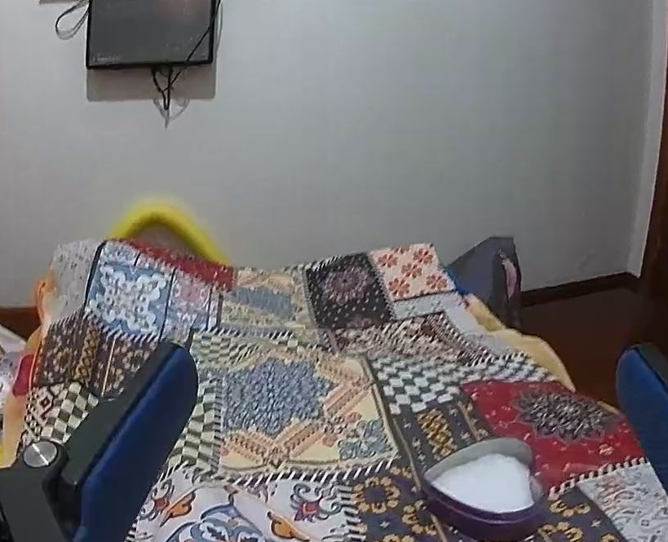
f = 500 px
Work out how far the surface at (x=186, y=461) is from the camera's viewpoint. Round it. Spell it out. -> Forty-two centimetres.
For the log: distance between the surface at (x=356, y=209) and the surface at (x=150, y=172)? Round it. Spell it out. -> Sixty-nine centimetres.
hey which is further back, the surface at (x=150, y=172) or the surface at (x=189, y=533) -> The surface at (x=150, y=172).
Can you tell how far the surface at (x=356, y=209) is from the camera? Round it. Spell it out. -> One hundred sixty-eight centimetres.
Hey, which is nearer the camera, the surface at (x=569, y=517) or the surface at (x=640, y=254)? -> The surface at (x=569, y=517).
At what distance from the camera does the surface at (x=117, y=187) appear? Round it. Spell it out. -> One hundred forty-six centimetres.
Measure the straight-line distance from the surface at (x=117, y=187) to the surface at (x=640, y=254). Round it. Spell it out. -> Two hundred twenty-two centimetres.
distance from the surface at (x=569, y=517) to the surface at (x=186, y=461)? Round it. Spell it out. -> Thirty-three centimetres.
